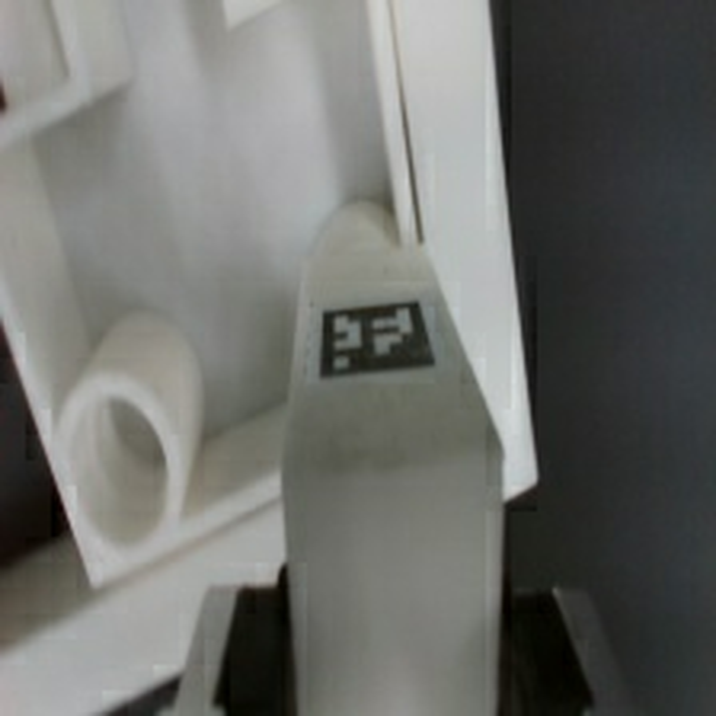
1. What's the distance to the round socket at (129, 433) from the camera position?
The depth is 0.154 m.
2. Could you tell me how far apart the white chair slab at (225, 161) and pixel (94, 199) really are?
Around 0.038 m.
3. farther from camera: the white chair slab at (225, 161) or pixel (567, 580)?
I think pixel (567, 580).
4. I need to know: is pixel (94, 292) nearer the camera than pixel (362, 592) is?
no
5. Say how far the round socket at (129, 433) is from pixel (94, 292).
Roughly 0.026 m in a straight line.
